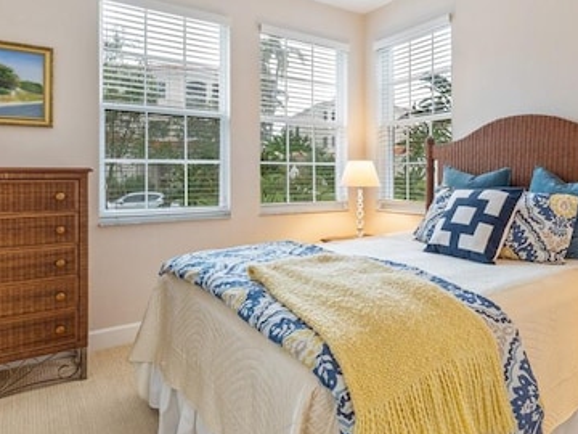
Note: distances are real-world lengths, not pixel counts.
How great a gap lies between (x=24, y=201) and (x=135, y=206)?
0.85m

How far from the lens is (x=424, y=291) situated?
1490mm

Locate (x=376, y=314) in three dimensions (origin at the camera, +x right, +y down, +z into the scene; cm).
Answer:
(26, 28, 135)

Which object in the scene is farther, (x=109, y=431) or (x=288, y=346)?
(x=109, y=431)

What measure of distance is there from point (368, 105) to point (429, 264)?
97.2 inches

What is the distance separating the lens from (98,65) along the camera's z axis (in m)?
3.19

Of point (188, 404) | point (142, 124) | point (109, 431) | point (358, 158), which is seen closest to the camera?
point (188, 404)

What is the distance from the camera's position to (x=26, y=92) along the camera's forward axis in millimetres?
3009

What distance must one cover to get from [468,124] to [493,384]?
7.73ft

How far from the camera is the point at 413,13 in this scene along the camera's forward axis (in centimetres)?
363

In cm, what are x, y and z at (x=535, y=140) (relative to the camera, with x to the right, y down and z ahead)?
(155, -48, 268)

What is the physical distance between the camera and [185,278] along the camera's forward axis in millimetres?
2066

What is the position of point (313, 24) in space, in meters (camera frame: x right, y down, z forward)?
(0.23, -1.70, 3.95)

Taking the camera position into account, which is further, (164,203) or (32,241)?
(164,203)

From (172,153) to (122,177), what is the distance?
0.38 m

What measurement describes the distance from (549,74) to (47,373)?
3517mm

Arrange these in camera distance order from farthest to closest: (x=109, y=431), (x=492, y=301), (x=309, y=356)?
(x=109, y=431), (x=492, y=301), (x=309, y=356)

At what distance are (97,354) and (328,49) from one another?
2994mm

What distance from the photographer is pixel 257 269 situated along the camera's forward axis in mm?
1766

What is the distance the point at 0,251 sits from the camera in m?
2.60

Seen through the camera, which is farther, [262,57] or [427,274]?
[262,57]

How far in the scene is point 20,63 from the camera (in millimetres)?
2980

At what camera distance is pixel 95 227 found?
3.28 metres
